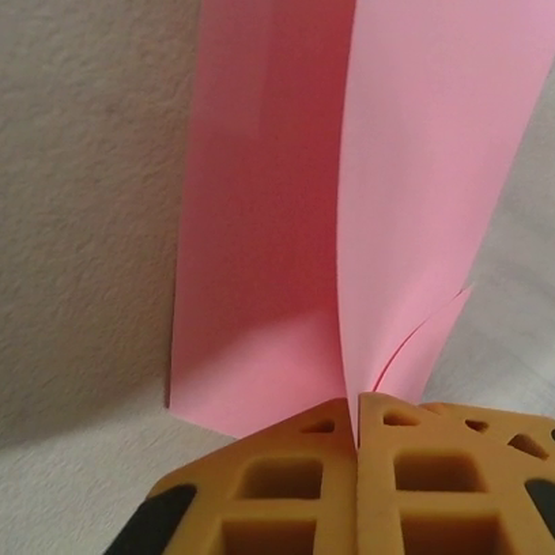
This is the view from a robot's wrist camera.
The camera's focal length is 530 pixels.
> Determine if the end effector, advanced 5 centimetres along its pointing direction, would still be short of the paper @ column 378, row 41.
No
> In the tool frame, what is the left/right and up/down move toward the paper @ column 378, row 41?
0.3 centimetres right, 6.1 centimetres up
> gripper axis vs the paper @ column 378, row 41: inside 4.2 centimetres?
No
